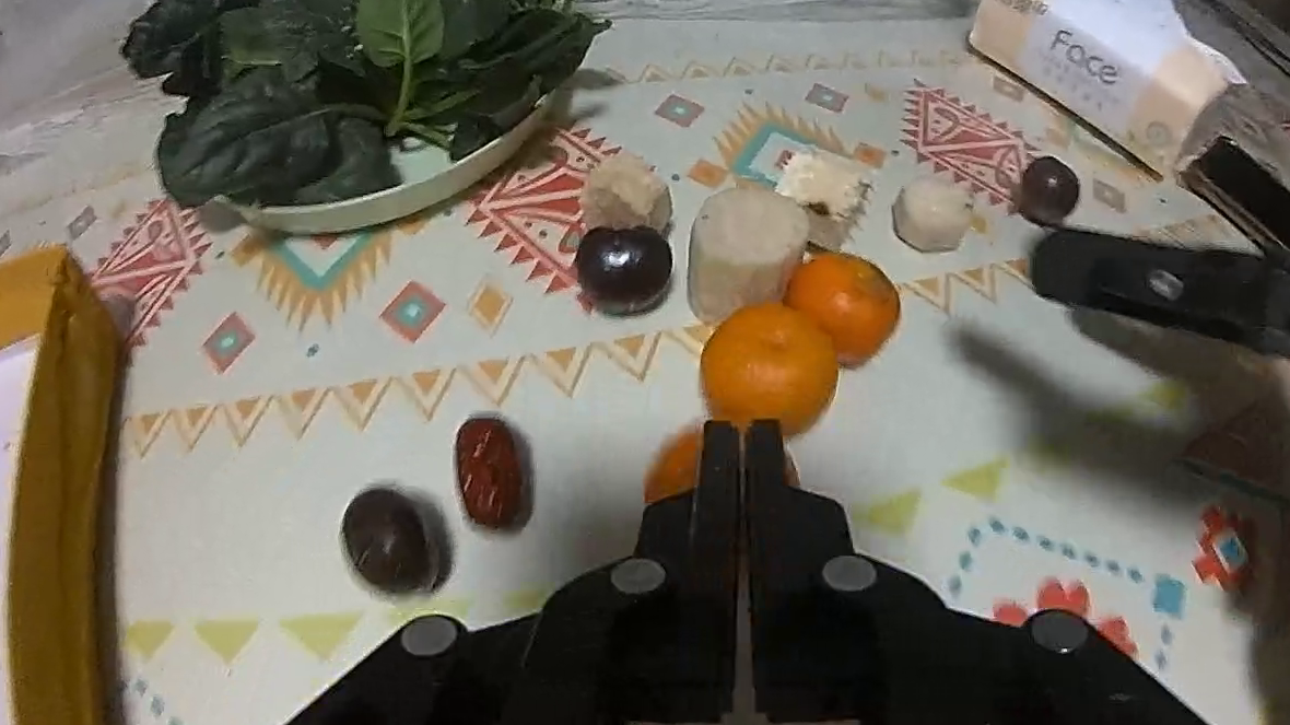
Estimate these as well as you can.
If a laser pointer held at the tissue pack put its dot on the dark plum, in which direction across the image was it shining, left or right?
Left.

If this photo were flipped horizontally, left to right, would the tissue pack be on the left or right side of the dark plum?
Left.

